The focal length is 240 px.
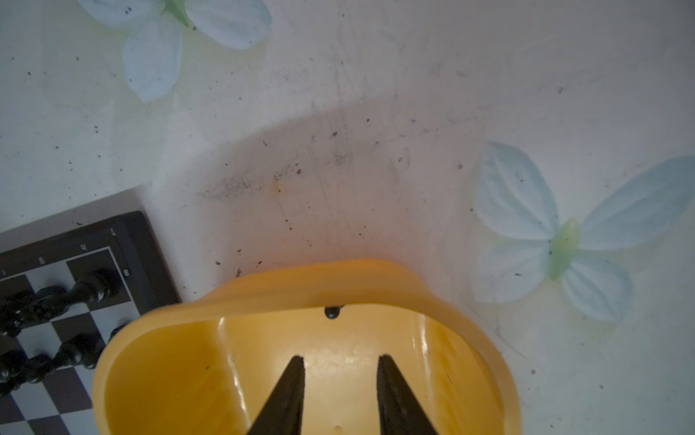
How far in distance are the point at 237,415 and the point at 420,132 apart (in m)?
0.206

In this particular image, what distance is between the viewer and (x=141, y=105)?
13.9 centimetres

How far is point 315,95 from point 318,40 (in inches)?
0.94

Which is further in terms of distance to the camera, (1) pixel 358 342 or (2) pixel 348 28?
(1) pixel 358 342

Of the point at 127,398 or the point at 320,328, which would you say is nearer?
the point at 127,398

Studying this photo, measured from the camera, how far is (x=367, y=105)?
4.99 inches

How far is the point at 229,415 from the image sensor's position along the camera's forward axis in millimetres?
164

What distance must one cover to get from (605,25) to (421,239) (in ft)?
0.395

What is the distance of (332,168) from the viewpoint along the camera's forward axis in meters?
0.135

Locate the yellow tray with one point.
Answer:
(286, 290)

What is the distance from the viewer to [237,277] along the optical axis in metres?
0.154

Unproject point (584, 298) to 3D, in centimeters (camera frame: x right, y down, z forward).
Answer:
(13.6, 3.6, 13.6)

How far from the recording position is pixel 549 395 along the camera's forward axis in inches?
5.92

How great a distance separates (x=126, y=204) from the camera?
152mm

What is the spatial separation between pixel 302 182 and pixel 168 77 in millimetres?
91

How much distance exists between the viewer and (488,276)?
0.454 feet

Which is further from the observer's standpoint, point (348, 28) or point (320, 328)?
point (320, 328)

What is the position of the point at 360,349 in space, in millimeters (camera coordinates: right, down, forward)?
(12, 69, 151)
